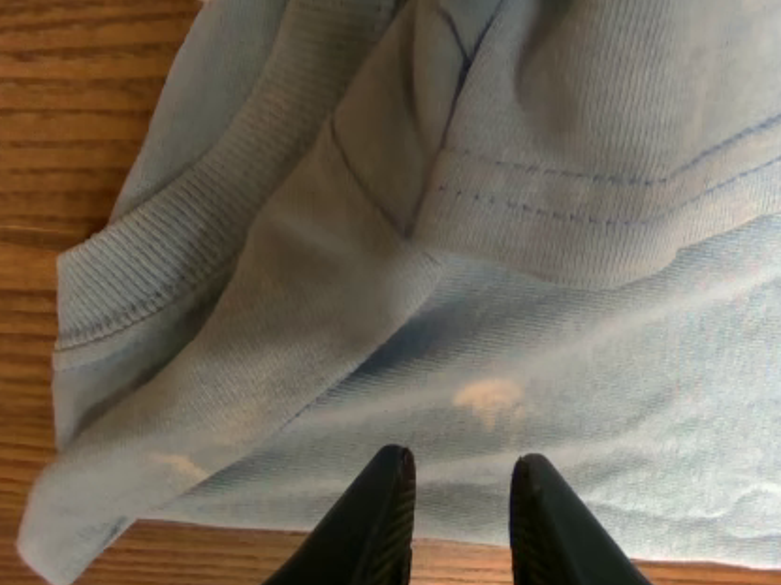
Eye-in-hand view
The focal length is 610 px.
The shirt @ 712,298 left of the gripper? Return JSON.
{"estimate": false}
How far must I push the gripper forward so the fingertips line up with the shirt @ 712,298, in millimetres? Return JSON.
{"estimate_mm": 41}
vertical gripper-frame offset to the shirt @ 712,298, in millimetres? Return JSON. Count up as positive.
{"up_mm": 9}
